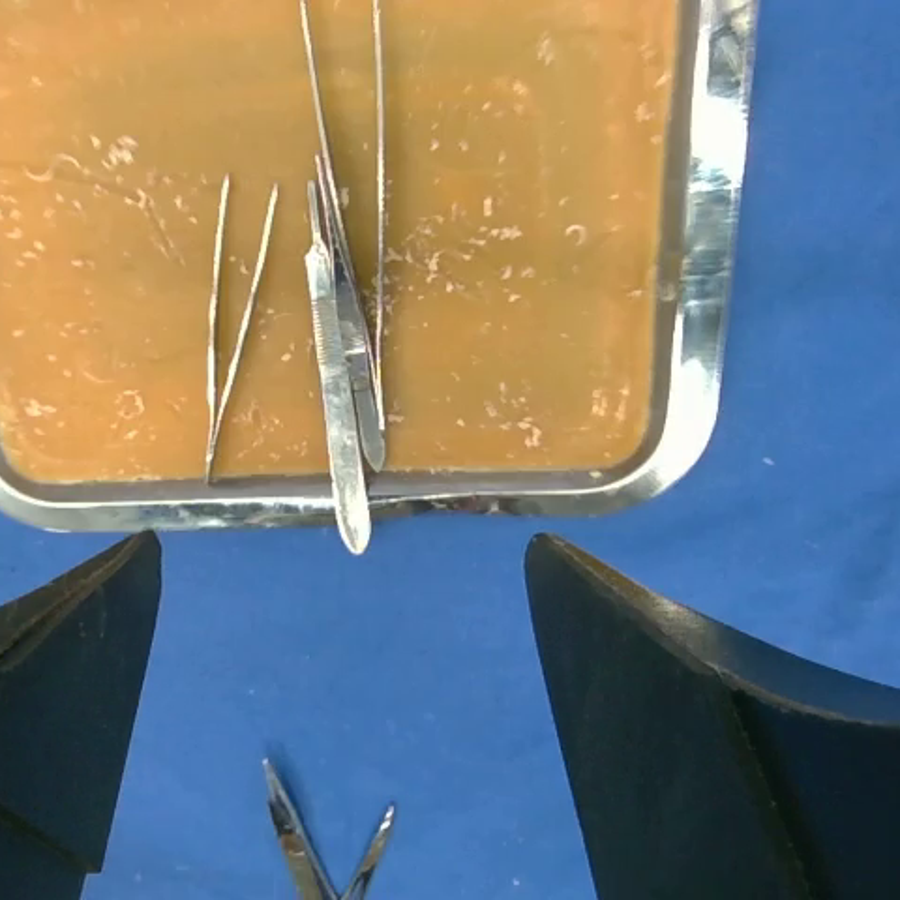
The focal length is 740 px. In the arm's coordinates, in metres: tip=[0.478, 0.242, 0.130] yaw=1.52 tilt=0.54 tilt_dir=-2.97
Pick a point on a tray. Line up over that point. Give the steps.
Tray: at (711, 79)
Spot straight below the gripper: (387, 409)
Gap right in the picture ≈ 0.086 m
Gap up in the picture ≈ 0.097 m
Picture right, in the arm's axes = (cos(yaw), sin(yaw)) = (cos(1.52), sin(1.52)) = (0.051, 0.999)
Picture up, in the arm's axes = (-sin(yaw), cos(yaw)) = (-0.999, 0.051)
Move = gap right × picture right + gap up × picture up = 0.086 × (0.051, 0.999) + 0.097 × (-0.999, 0.051) = (-0.093, 0.091) m
Goal = tip + move = (0.478, 0.242) + (-0.093, 0.091) = (0.385, 0.333) m
Length of the move = √((-0.093)² + 0.091²) = 0.130 m
Lined up to begin with (within 0.02 m)? 0.130 ≥ 0.02, so no
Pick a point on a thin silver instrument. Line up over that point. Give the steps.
Thin silver instrument: at (353, 510)
Spot straight below the gripper: (387, 409)
Gap right in the picture ≈ -0.009 m
Gap up in the picture ≈ -0.029 m
Picture right, in the arm's axes = (cos(yaw), sin(yaw)) = (cos(1.52), sin(1.52)) = (0.051, 0.999)
Picture up, in the arm's axes = (-sin(yaw), cos(yaw)) = (-0.999, 0.051)
Move = gap right × picture right + gap up × picture up = -0.009 × (0.051, 0.999) + (-0.029) × (-0.999, 0.051) = (0.029, -0.010) m
Goal = tip + move = (0.478, 0.242) + (0.029, -0.010) = (0.507, 0.232) m
Length of the move = √(0.029² + (-0.010)²) = 0.031 m
Lined up to begin with (within 0.02 m)? 0.031 ≥ 0.02, so no
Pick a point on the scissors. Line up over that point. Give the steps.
Scissors: at (306, 870)
Spot straight below the gripper: (387, 409)
Gap right in the picture ≈ -0.035 m
Gap up in the picture ≈ -0.224 m
Picture right, in the arm's axes = (cos(yaw), sin(yaw)) = (cos(1.52), sin(1.52)) = (0.051, 0.999)
Picture up, in the arm's axes = (-sin(yaw), cos(yaw)) = (-0.999, 0.051)
Move = gap right × picture right + gap up × picture up = -0.035 × (0.051, 0.999) + (-0.224) × (-0.999, 0.051) = (0.222, -0.046) m
Goal = tip + move = (0.478, 0.242) + (0.222, -0.046) = (0.700, 0.196) m
Length of the move = √(0.222² + (-0.046)²) = 0.227 m
Lined up to begin with (within 0.02 m)? 0.227 ≥ 0.02, so no
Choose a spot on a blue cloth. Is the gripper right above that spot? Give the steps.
Blue cloth: at (390, 666)
Spot straight below the gripper: (387, 409)
Gap right in the picture ≈ 0.002 m
Gap up in the picture ≈ -0.107 m
Picture right, in the arm's axes = (cos(yaw), sin(yaw)) = (cos(1.52), sin(1.52)) = (0.051, 0.999)
Picture up, in the arm's axes = (-sin(yaw), cos(yaw)) = (-0.999, 0.051)
Move = gap right × picture right + gap up × picture up = 0.002 × (0.051, 0.999) + (-0.107) × (-0.999, 0.051) = (0.107, -0.003) m
Goal = tip + move = (0.478, 0.242) + (0.107, -0.003) = (0.585, 0.239) m
Length of the move = √(0.107² + (-0.003)²) = 0.107 m
Lined up (within 0.02 m)? 0.107 ≥ 0.02, so no
